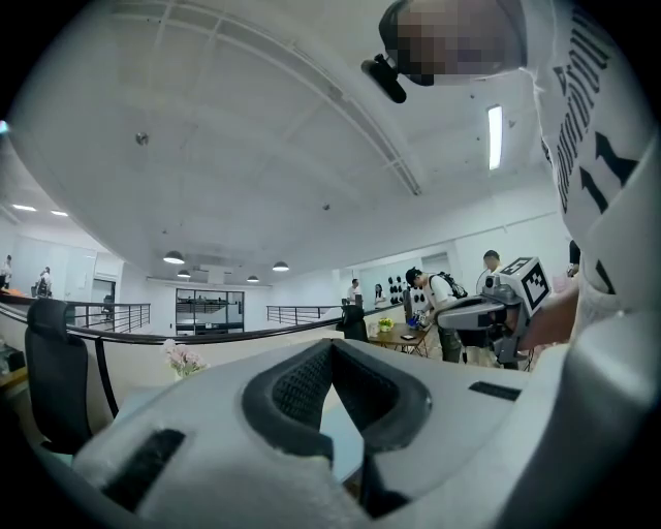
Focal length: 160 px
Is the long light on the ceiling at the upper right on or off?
On
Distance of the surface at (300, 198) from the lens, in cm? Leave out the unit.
359
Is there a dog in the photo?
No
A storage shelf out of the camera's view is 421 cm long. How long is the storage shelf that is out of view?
421 cm
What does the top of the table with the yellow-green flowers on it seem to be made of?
Wood
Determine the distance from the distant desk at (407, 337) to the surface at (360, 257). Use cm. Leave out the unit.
286
